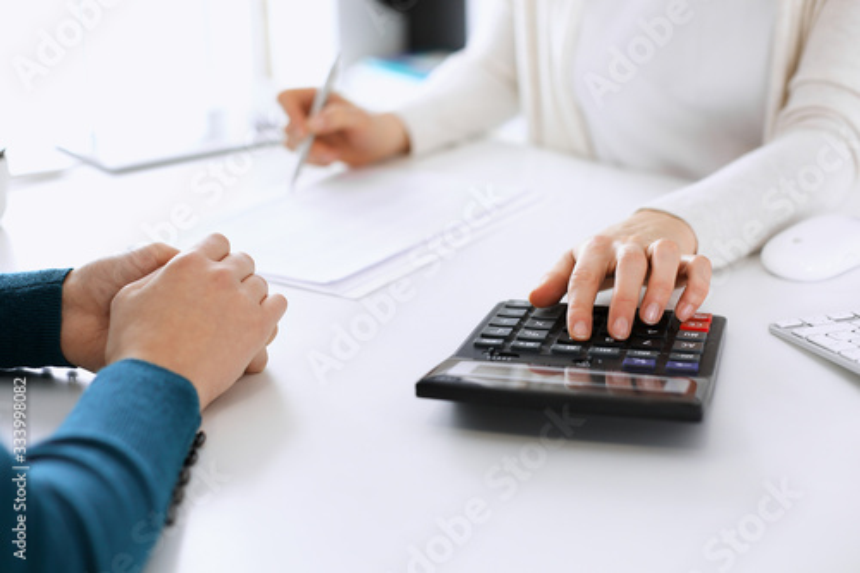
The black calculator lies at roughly 72.3 cm from the camera.
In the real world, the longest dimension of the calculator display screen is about 13.3 cm.
